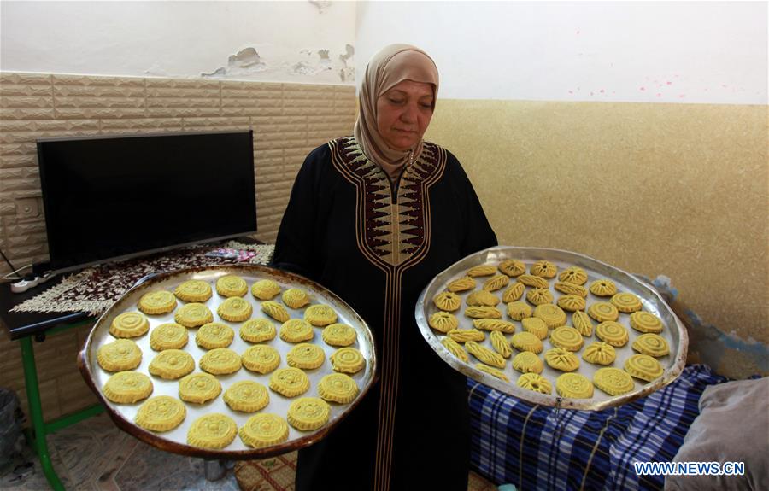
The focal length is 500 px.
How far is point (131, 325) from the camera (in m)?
1.119
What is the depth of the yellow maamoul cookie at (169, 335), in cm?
112.7
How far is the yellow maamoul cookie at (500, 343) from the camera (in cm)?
120.6
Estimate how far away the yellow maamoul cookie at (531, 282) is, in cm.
144.1
